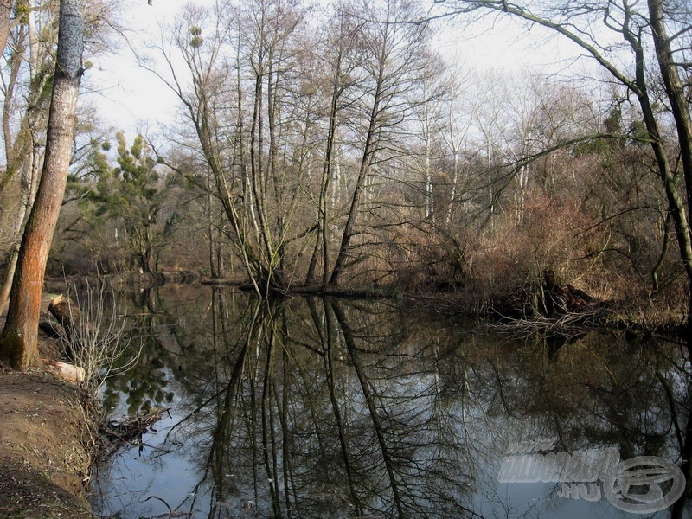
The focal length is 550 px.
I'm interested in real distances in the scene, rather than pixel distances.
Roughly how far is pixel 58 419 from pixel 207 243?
34.6 m

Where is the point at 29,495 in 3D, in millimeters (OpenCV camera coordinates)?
(-2112, 1575, 3684)

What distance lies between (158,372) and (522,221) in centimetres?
876

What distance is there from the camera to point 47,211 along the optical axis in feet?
25.0

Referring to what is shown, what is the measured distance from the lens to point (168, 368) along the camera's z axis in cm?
1043

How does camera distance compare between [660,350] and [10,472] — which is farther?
[660,350]

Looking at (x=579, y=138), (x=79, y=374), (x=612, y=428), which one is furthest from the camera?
(x=579, y=138)

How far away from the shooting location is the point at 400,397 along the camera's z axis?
306 inches

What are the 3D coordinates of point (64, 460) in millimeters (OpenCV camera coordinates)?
(-2568, 1834, 5027)

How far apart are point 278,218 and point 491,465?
1941cm

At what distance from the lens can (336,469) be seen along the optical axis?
17.3 ft

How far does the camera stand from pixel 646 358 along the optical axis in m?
9.23

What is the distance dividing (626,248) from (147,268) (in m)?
35.2

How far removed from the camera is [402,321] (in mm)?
15297

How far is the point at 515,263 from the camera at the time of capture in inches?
514

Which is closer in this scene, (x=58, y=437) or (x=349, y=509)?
(x=349, y=509)

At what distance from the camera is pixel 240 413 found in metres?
7.14

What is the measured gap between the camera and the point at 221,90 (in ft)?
70.8

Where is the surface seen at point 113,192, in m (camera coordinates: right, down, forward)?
(-16.48, -4.76, 39.12)

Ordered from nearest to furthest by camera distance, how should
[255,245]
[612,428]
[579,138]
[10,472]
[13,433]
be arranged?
[10,472], [13,433], [612,428], [579,138], [255,245]

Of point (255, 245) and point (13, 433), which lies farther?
point (255, 245)

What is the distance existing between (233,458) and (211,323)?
460 inches

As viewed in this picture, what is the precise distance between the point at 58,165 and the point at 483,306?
10379 millimetres
